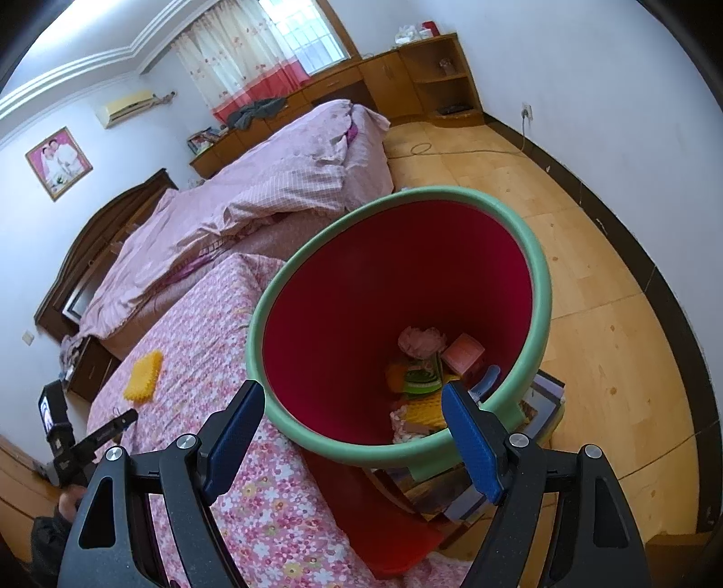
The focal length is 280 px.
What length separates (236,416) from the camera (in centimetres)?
8.4

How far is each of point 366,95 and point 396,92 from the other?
36.6cm

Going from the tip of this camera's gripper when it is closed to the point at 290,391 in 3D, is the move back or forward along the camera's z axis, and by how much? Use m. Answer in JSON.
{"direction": "forward", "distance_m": 0.097}

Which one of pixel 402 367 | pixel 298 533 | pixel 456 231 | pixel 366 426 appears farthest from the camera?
pixel 402 367

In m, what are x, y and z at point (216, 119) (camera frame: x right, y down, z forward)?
(-1.746, -2.386, 2.595)

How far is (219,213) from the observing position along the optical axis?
0.787 metres

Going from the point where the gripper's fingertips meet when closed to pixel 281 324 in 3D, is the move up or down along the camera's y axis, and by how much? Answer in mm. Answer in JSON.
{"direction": "up", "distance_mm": 22}

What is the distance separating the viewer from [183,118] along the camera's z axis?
2.506 meters

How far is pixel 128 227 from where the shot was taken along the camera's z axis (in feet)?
5.945

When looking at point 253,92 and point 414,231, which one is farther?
point 253,92

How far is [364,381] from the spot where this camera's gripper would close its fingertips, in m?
0.257

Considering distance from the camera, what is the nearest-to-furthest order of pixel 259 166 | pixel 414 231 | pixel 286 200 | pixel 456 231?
1. pixel 456 231
2. pixel 414 231
3. pixel 286 200
4. pixel 259 166

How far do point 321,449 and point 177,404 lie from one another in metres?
0.216

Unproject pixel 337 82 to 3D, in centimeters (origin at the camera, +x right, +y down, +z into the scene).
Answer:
(-17.5, -224.8, 208.8)

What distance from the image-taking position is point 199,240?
79.8 centimetres

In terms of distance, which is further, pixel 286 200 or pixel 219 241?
pixel 219 241

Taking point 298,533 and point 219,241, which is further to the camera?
point 219,241

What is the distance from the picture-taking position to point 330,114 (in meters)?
1.241

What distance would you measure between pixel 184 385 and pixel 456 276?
0.340 m

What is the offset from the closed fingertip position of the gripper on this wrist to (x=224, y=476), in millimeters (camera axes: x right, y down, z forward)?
(-41, 14, -62)

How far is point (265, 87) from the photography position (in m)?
2.295

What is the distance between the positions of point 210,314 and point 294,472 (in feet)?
0.851

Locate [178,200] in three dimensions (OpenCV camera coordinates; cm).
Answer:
(-161.1, -99.2, 203.9)

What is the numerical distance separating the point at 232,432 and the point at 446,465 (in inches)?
4.76

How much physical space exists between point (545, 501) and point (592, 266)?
2.447 ft

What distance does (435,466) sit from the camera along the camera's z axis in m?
0.139

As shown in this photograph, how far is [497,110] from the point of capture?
130.8 cm
